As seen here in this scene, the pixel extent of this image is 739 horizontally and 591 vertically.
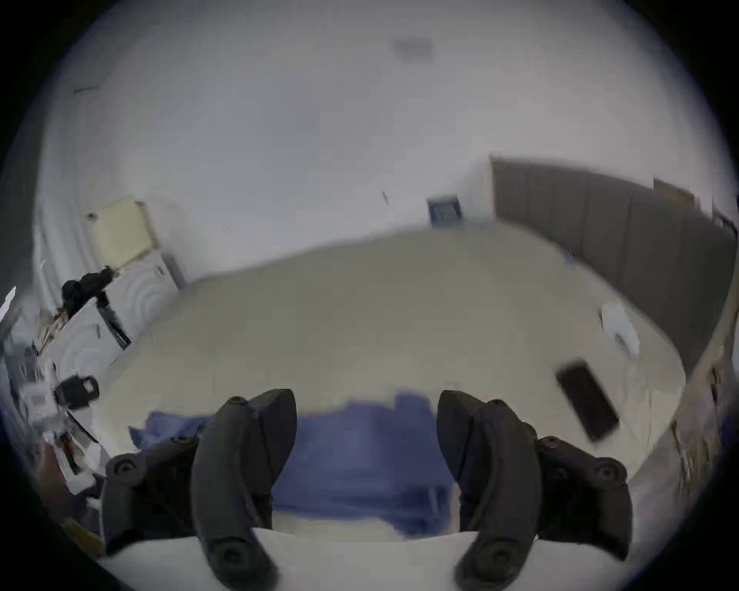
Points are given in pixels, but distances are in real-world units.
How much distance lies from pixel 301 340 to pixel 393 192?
902 millimetres

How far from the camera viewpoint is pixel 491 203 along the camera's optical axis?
1.028m

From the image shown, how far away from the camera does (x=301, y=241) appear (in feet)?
3.947

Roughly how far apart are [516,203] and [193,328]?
58.49 inches

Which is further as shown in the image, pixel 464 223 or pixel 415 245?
pixel 464 223

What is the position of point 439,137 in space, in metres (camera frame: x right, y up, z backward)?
(0.363, 0.822, -0.902)

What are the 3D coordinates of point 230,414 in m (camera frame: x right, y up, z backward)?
(-0.055, -0.047, -0.067)

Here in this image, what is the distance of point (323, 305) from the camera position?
25.65 inches

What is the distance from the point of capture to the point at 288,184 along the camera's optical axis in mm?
1037

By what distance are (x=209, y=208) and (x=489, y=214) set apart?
171.3 centimetres

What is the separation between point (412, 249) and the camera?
2.896 feet

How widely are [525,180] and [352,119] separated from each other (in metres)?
0.855

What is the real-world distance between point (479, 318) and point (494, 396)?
19.4 cm

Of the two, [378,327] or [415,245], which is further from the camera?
[415,245]

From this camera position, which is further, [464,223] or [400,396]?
[464,223]

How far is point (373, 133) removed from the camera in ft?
2.974

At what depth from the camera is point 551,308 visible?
1.277ft

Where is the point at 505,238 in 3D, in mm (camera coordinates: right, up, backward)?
(542, 230, -748)

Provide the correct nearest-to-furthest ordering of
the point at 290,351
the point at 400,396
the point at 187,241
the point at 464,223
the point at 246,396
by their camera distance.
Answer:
the point at 400,396
the point at 246,396
the point at 290,351
the point at 464,223
the point at 187,241

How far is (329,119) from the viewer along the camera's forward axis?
2.837ft

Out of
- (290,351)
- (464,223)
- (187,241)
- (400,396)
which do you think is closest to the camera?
(400,396)

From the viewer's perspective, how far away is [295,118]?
848 mm

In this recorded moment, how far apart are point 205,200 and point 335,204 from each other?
2.845 ft
